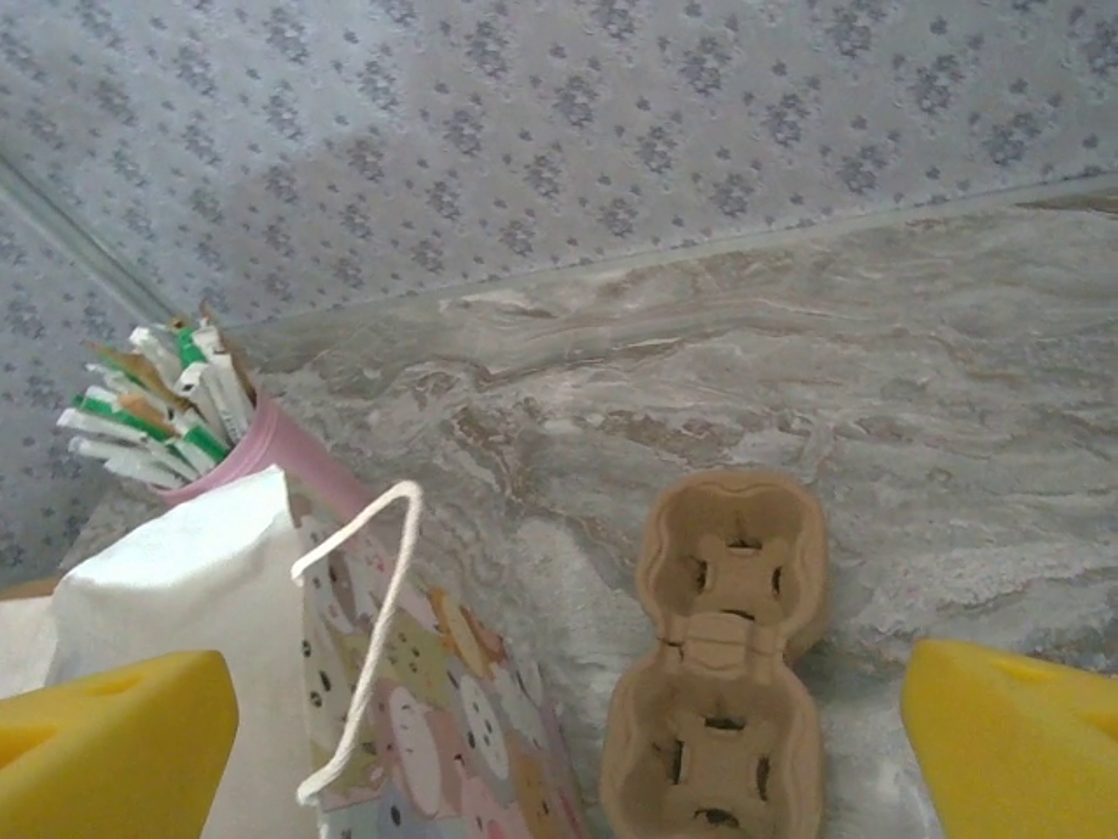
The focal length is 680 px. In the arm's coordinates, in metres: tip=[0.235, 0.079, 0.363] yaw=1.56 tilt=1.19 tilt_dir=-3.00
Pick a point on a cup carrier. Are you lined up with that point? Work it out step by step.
Cup carrier: pixel (731, 651)
Where the gripper would land if it went straight down: below the image
Error right in the image ≈ -0.011 m
Error up in the image ≈ 0.108 m
Image right, in the arm's axes = (cos(yaw), sin(yaw)) = (cos(1.56), sin(1.56)) = (0.011, 1.000)
Image up, in the arm's axes = (-sin(yaw), cos(yaw)) = (-1.000, 0.011)
Move = error right × image right + error up × image up = -0.011 × (0.011, 1.000) + 0.108 × (-1.000, 0.011) = (-0.108, -0.010) m
Target = tip + move = (0.235, 0.079) + (-0.108, -0.010) = (0.127, 0.069) m
Distance to move = √((-0.108)² + (-0.010)²) = 0.108 m
Lined up (within 0.02 m)? 0.108 ≥ 0.02, so no
